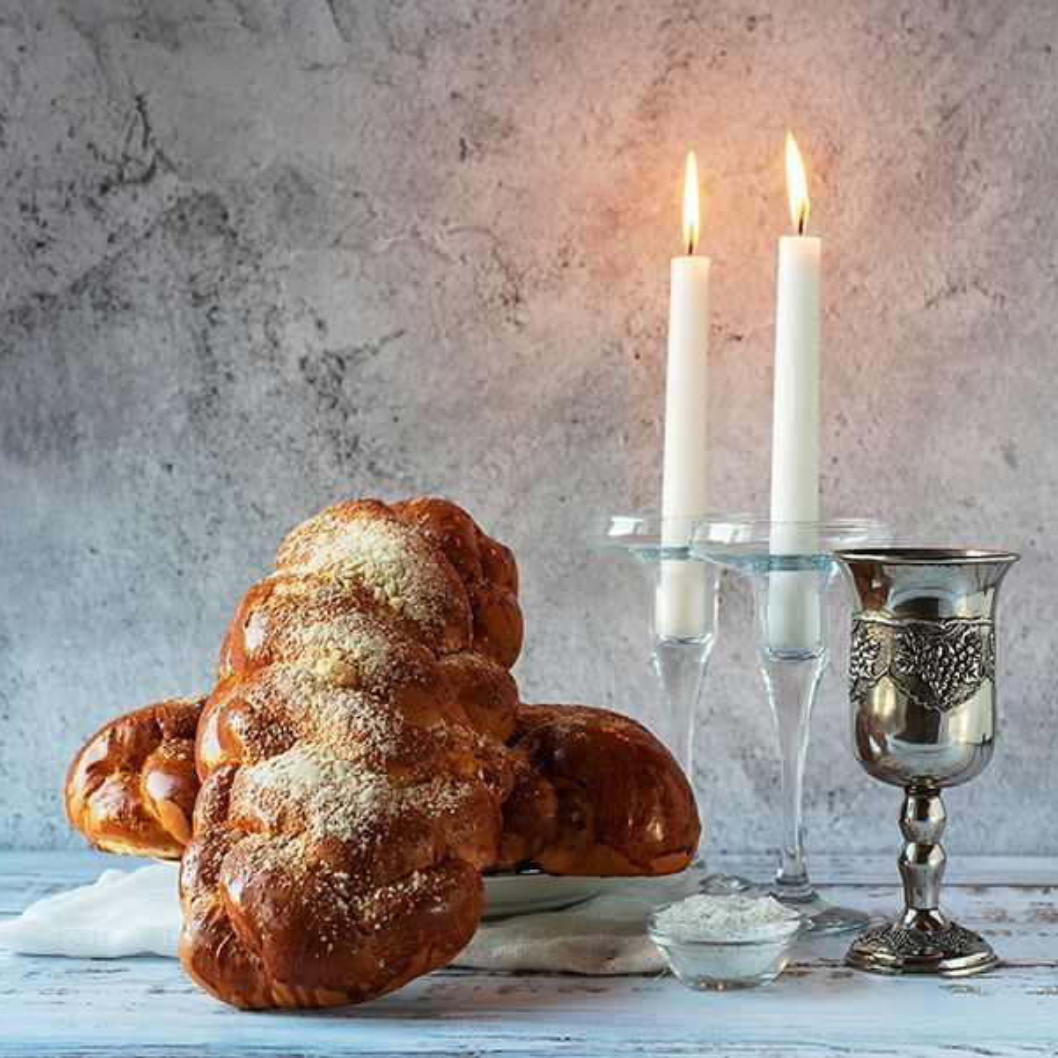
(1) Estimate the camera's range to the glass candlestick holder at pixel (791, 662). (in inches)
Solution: 41.4 in
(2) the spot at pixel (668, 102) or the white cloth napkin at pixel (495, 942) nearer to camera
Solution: the white cloth napkin at pixel (495, 942)
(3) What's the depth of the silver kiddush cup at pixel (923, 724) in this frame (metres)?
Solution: 0.998 m
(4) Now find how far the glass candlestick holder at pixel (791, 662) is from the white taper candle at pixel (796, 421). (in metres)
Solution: 0.091 m
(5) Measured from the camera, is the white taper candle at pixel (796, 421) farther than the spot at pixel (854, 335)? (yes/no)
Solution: no
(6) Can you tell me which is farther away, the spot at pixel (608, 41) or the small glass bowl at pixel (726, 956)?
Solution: the spot at pixel (608, 41)
